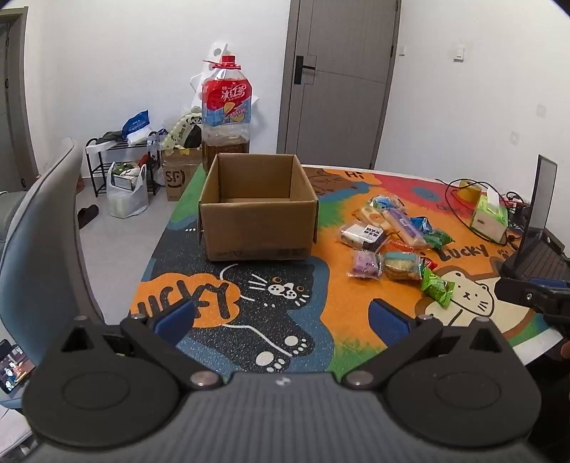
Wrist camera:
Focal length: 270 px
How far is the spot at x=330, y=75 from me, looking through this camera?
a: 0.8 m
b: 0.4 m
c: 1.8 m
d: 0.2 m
c
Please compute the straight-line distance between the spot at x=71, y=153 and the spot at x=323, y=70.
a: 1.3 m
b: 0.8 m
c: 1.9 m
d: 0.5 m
c
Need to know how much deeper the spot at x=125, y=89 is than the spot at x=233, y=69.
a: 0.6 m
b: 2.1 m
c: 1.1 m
c
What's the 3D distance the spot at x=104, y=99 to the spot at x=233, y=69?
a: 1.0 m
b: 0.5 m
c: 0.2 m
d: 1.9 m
d
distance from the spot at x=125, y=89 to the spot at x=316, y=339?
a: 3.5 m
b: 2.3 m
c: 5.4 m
b
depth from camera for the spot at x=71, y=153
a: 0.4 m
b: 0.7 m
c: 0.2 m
a
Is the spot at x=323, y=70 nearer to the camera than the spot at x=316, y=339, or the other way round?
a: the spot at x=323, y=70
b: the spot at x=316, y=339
b
